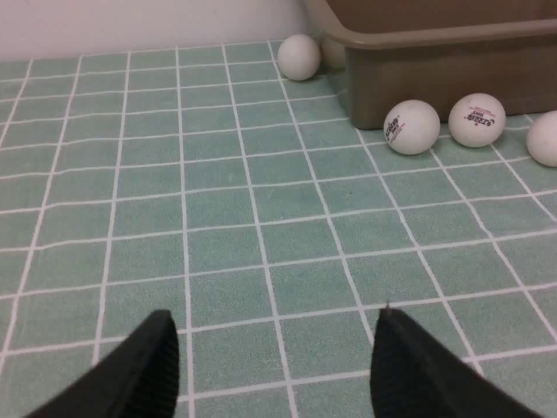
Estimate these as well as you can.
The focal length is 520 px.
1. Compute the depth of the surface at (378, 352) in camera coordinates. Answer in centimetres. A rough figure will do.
That's 11 centimetres.
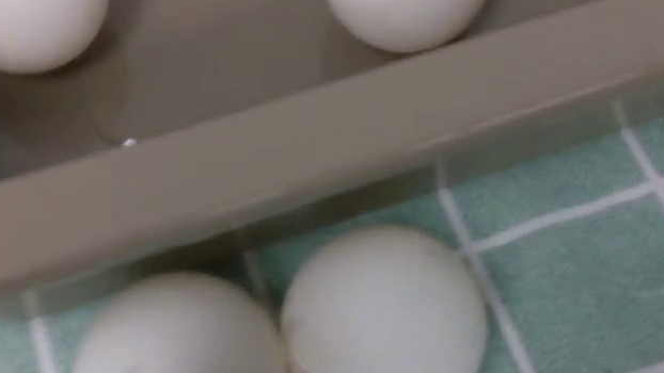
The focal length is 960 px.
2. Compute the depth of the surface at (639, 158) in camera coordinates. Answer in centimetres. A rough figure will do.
That's 23 centimetres.
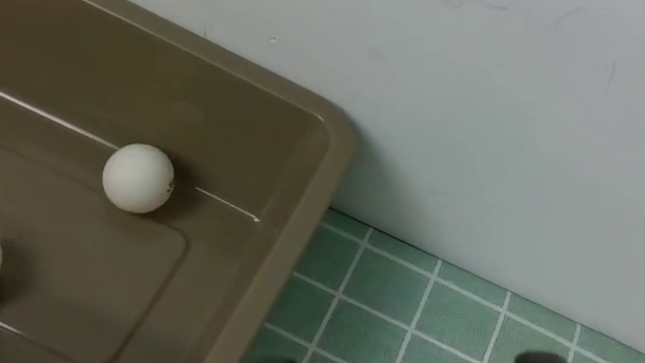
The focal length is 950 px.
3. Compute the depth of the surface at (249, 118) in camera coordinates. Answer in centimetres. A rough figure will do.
That's 55 centimetres.
